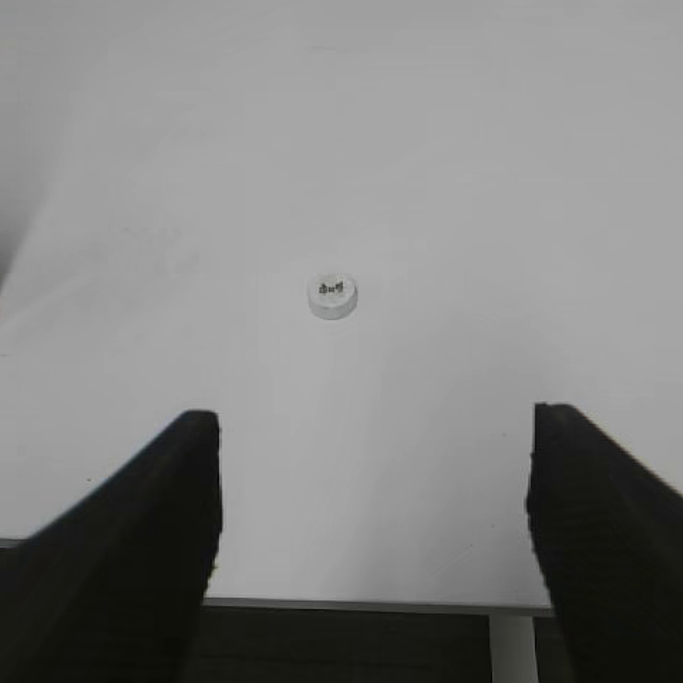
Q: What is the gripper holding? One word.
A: nothing
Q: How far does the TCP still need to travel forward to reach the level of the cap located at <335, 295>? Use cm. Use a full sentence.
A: The axial distance from the jaws to the cap located at <335, 295> is 28.7 cm.
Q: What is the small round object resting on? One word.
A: table
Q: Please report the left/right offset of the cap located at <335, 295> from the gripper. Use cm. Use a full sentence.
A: The left-right offset of the cap located at <335, 295> with respect to the end effector is 2.1 cm to the left.
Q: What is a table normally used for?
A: putting things on
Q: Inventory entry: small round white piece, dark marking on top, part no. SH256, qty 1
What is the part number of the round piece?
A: SH256
